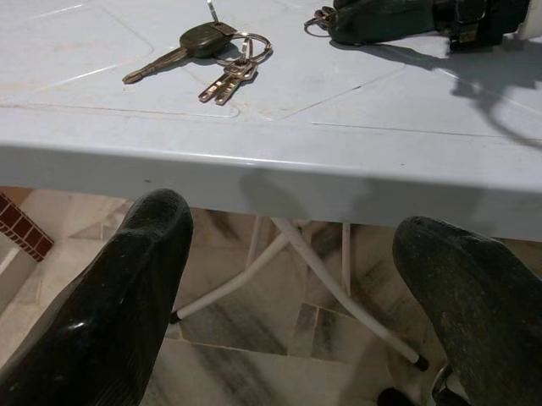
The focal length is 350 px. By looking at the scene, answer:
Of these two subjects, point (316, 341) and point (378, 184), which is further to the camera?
point (316, 341)

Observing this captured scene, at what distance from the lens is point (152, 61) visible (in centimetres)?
23.8

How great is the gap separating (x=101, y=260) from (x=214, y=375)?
0.850m

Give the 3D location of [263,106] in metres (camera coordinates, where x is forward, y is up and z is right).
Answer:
(0.203, 0.058, -0.006)

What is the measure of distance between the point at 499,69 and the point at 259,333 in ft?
2.513

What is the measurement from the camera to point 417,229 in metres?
0.092

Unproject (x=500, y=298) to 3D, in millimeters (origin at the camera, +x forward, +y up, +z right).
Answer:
(62, -17, 42)

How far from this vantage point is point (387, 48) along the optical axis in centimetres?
23.8

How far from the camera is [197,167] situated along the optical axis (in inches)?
7.06

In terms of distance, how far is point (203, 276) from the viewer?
0.896 metres

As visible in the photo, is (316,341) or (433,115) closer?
(433,115)

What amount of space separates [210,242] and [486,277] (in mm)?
903

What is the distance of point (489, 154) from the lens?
0.567 feet

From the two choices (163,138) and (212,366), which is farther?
(212,366)

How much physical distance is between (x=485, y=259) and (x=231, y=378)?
85.2 cm

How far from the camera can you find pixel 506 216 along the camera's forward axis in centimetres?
16.6

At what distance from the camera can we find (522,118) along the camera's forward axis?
188 mm

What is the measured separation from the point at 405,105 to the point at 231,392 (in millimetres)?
795

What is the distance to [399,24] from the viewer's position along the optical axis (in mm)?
215

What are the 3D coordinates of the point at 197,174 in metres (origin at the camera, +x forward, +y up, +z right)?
(0.182, 0.016, -0.040)

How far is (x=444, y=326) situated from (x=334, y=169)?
4.04 inches

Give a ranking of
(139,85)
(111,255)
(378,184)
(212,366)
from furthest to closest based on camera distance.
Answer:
(212,366), (139,85), (378,184), (111,255)

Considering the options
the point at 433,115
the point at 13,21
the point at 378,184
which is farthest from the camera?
the point at 13,21
